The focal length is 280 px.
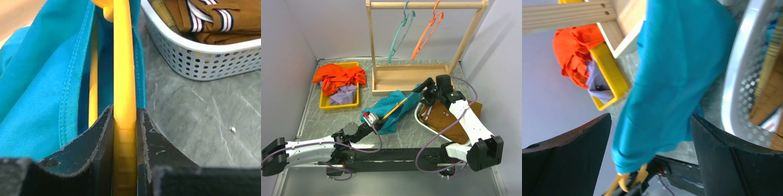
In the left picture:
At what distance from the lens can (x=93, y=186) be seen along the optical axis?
0.073 metres

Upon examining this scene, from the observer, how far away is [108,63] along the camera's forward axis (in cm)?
20.7

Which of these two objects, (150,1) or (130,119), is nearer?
(130,119)

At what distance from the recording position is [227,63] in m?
0.353

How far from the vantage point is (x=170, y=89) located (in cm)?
38.8

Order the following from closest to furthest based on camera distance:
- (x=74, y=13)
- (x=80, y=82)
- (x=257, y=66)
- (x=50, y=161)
(x=50, y=161)
(x=80, y=82)
(x=74, y=13)
(x=257, y=66)

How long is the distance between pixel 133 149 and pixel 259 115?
297 mm

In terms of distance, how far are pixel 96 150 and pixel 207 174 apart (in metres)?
0.059

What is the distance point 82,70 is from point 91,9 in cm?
4.3

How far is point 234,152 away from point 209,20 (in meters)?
0.164

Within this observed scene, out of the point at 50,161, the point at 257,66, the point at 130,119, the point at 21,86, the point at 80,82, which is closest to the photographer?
the point at 50,161

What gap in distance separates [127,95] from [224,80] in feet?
0.998

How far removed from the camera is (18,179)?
37 millimetres

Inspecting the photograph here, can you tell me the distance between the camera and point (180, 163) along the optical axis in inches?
3.12

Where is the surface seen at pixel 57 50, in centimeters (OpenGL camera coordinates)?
(-6.4, 4.2, -24.5)

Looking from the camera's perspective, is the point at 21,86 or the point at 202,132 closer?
the point at 21,86

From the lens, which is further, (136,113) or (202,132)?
(202,132)

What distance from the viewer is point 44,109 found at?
0.768 feet

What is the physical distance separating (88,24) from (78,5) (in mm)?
43

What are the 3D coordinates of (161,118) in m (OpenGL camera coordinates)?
(0.040, -0.026, -0.360)

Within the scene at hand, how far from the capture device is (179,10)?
1.205ft

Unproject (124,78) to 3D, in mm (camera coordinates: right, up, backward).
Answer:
(-3, 9, -130)

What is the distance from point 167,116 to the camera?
1.188ft
